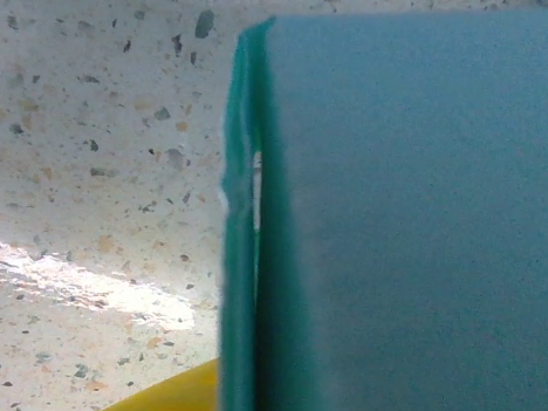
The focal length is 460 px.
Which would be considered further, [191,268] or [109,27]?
[191,268]

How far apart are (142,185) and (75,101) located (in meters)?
0.022

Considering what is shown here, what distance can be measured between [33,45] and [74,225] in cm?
3.8

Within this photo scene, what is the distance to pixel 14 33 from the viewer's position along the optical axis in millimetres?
81

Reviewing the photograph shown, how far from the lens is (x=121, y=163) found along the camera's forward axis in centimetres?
9.7

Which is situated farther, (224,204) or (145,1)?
(224,204)

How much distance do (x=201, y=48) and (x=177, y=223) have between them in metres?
0.039

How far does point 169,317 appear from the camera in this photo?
0.381ft

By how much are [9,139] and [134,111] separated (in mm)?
25

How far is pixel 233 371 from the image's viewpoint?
8.3cm

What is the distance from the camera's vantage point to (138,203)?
10.1 centimetres

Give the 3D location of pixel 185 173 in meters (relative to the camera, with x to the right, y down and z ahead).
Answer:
(-0.020, -0.007, 0.102)

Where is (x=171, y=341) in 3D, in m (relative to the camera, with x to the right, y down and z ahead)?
(-0.027, 0.036, 0.119)

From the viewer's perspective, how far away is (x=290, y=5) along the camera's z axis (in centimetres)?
9.4

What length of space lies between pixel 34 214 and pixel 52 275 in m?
0.016

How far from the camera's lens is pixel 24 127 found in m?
0.088

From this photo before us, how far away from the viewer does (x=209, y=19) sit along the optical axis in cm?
9.1

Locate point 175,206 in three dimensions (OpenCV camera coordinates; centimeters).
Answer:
(-2.3, 0.0, 10.4)

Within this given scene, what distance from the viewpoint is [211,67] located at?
0.310 feet

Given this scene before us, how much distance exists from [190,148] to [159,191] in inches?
0.47
